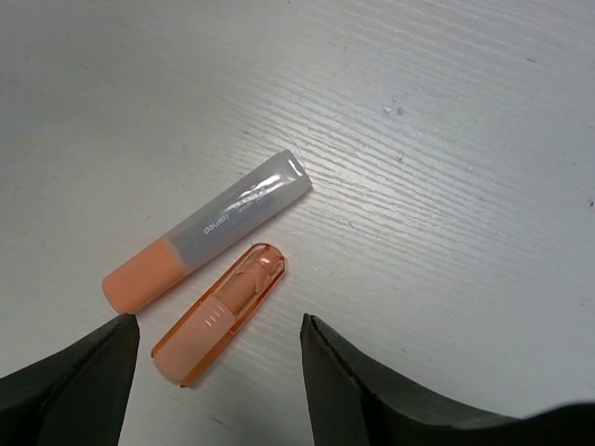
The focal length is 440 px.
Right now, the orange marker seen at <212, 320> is 0.066 m from the gripper tips.
